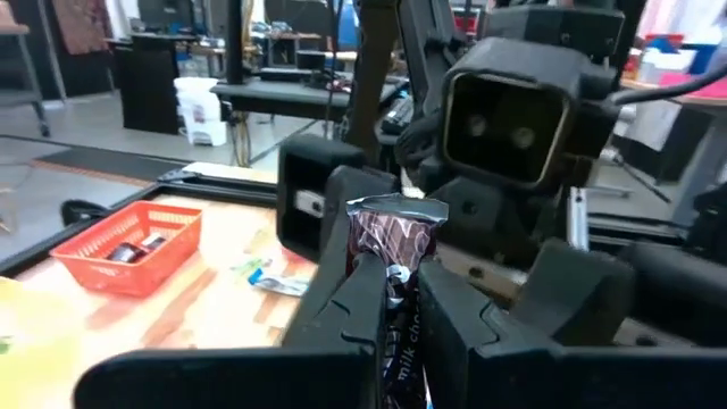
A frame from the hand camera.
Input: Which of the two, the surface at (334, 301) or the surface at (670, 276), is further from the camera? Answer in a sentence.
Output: Between the surface at (334, 301) and the surface at (670, 276), the object deeper in the scene is the surface at (670, 276).
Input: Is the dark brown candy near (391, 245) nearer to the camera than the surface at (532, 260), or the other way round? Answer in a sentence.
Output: Of the surface at (532, 260) and the dark brown candy near (391, 245), the lower depth value goes to the dark brown candy near (391, 245).
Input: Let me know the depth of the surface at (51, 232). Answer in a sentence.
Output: The surface at (51, 232) appears at a camera distance of 2104 mm.
